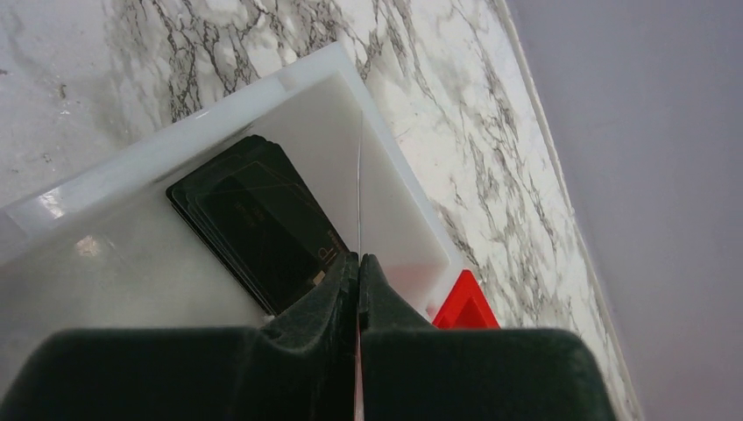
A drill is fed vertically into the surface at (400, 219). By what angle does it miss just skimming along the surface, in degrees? 2
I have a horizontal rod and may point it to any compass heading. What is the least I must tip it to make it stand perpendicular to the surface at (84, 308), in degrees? 89
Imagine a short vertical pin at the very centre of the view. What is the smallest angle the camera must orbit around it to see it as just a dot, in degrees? 43
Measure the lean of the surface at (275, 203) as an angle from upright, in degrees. 87
